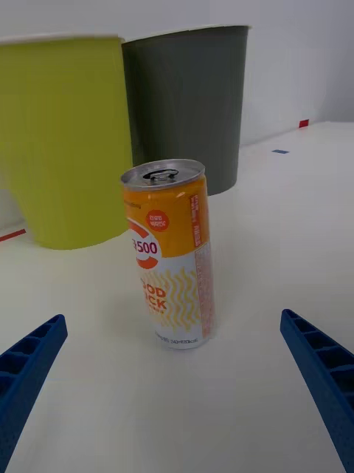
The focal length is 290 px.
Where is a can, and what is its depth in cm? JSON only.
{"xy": [169, 255], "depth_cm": 17.4}
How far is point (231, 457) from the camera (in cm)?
14.9
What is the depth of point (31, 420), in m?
0.19
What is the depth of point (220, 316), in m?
0.24
